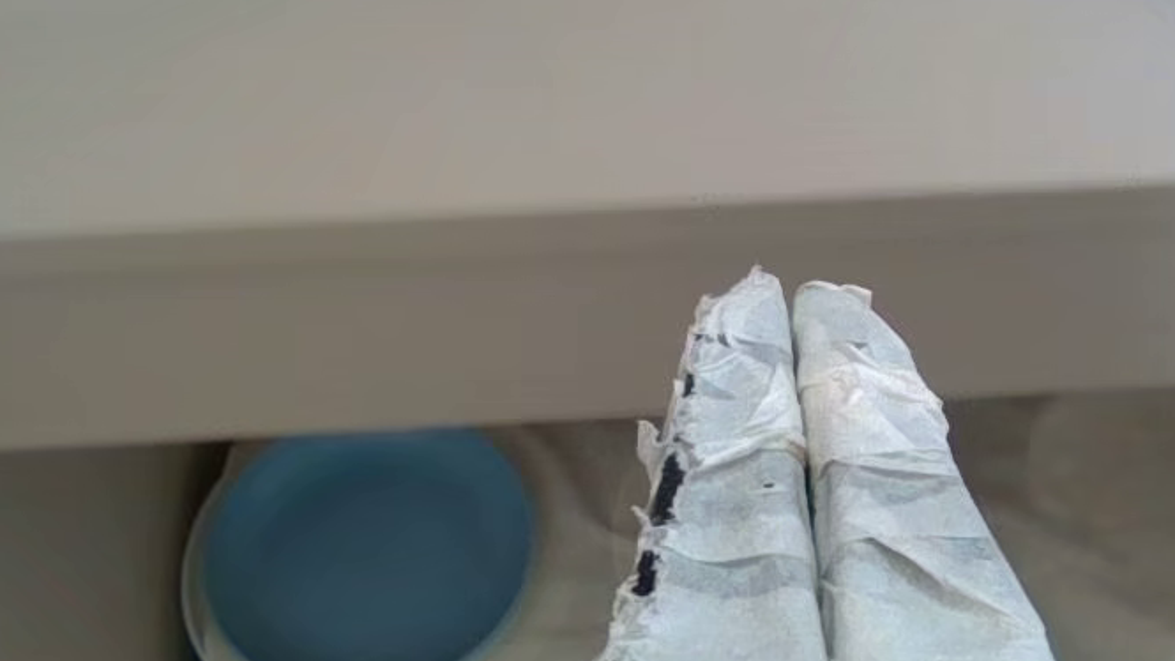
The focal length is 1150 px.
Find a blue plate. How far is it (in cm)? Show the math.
Location: (373, 524)
Endpoints: (204, 573), (530, 557)
Apparent span = √((530 − 204)² + (573 − 557)²) = 326 px
Real span ≈ 18.9 cm
Depth = focal length × real span / apparent span = 1150 × 18.9 / 326 = 66.7 cm
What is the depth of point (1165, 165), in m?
0.305
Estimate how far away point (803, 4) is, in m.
0.354
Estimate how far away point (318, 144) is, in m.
0.307
